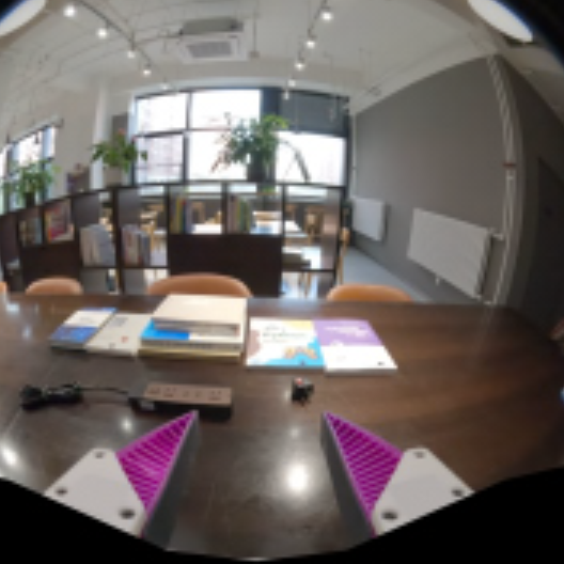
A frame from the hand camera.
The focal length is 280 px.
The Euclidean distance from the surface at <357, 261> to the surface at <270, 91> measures 4.35 metres.
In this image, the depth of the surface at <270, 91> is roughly 5.39 metres.
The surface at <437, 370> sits 0.68 metres from the camera.
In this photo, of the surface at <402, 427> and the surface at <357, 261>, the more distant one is the surface at <357, 261>.
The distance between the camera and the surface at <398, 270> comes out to 4.24 metres.
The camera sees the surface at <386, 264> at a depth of 4.69 metres.
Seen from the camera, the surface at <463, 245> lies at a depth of 2.58 metres.
